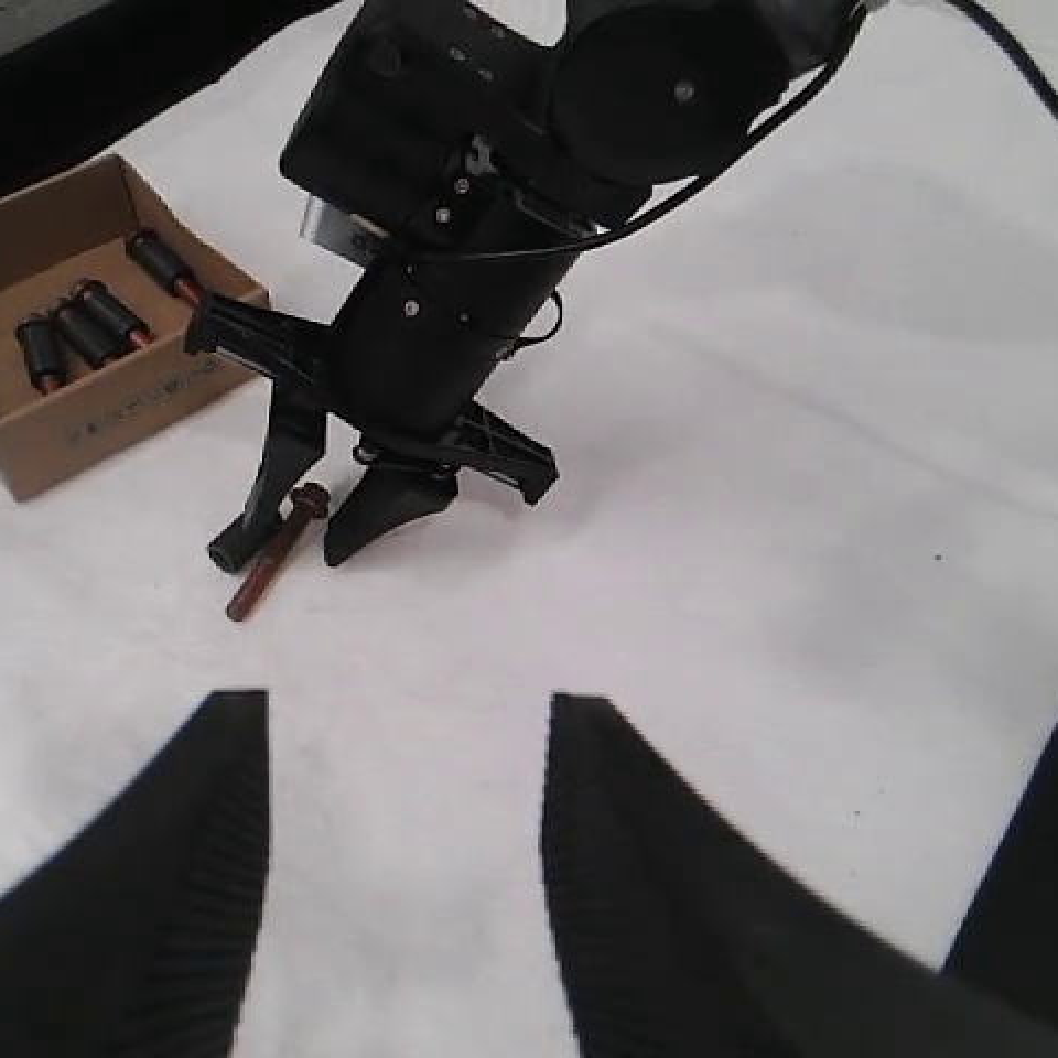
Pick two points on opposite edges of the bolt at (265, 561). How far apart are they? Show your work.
Actual size: about 7.0 cm
Edges: (227, 611), (323, 487)
Size in the image = sqrt((323 - 227)^2 + (611 - 487)^2) = 157 px
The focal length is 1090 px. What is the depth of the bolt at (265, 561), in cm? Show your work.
Depth = focal length * actual size / size in the image = 1090 * 7.0 / 157 = 48.6 cm
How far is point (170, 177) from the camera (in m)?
0.641
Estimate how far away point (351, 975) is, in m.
0.377
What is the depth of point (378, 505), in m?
0.430
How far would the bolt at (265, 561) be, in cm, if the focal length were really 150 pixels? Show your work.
Depth = focal length * actual size / size in the image = 150 * 7.0 / 157 = 6.7 cm
